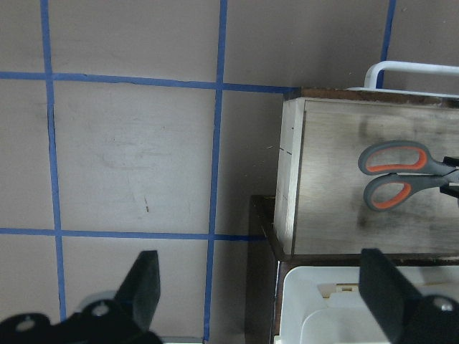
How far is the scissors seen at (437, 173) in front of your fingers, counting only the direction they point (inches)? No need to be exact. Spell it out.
eight inches
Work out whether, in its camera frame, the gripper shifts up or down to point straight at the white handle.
up
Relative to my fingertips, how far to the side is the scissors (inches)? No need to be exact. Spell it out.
eight inches right
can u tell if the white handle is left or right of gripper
right
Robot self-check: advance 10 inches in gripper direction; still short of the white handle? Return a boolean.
false
